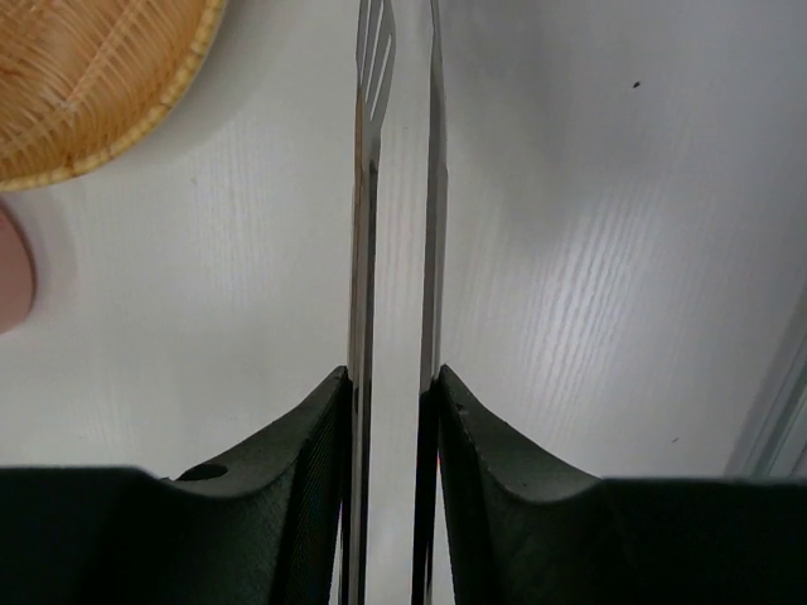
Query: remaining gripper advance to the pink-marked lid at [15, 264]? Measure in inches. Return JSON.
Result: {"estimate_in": 5.3}
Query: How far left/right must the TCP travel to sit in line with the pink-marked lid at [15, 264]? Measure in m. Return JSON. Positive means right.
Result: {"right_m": -0.236}
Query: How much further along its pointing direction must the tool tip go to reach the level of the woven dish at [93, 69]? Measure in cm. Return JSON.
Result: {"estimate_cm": 17.1}
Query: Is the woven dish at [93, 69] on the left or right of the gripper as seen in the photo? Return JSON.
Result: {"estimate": "left"}
